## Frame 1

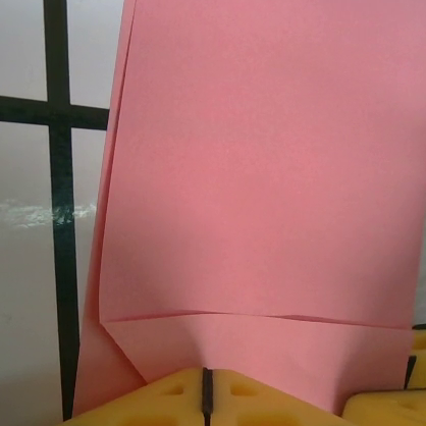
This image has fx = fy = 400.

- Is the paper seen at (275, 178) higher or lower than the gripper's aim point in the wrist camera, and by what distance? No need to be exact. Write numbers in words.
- up by forty-one millimetres
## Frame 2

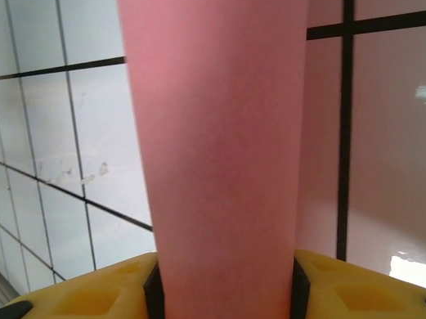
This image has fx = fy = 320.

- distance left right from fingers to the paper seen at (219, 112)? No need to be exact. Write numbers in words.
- left by two millimetres
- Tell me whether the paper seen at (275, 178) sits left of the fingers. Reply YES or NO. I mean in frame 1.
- NO
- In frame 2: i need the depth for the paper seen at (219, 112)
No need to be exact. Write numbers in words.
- fifty-seven millimetres
